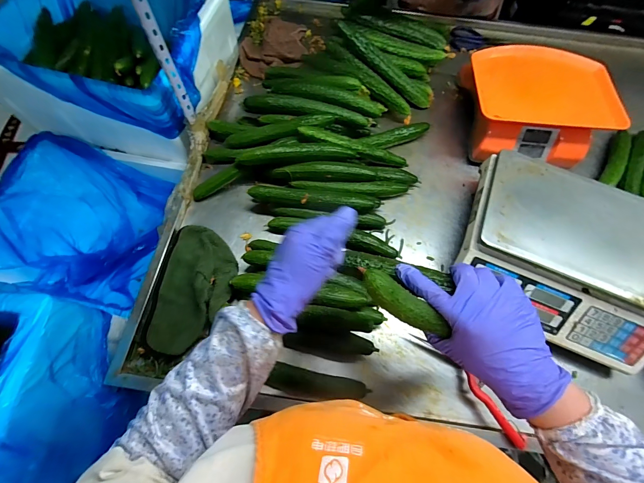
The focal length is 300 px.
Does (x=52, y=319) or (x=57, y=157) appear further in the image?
(x=57, y=157)

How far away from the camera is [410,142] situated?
722 mm

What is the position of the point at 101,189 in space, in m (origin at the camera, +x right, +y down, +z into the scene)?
(-0.601, -0.143, 0.827)

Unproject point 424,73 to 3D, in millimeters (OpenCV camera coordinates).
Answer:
(261, -431, 778)

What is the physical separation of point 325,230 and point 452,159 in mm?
528

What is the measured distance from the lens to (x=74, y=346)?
445 mm

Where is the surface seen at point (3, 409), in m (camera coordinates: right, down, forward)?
(-0.372, 0.196, 0.356)

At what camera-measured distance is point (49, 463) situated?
394mm

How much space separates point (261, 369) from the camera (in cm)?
30.4

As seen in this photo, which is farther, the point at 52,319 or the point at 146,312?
the point at 146,312

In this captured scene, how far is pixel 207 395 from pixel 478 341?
0.875ft

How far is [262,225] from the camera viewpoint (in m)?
0.62

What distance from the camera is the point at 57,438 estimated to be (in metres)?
0.40

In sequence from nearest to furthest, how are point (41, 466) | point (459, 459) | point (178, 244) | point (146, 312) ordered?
1. point (459, 459)
2. point (41, 466)
3. point (146, 312)
4. point (178, 244)

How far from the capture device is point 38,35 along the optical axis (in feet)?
2.34

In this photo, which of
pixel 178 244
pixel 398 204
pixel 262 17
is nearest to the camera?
pixel 178 244

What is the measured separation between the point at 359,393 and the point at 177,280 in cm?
36.7

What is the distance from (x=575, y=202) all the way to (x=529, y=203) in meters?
0.09

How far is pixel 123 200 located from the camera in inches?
33.47

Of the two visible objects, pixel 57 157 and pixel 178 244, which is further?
pixel 57 157

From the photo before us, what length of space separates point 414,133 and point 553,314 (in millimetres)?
455

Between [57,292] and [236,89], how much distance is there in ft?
2.21

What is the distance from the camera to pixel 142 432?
279mm
